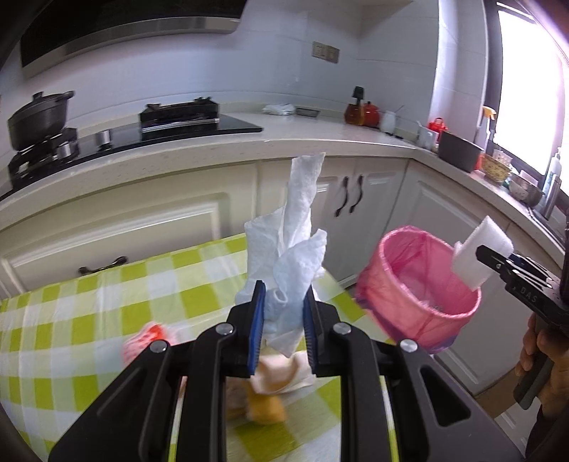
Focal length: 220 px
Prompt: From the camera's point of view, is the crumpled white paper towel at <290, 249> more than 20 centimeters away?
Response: No.

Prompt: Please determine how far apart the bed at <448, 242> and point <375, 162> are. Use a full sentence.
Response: I can't tell, because I don't see any bed.

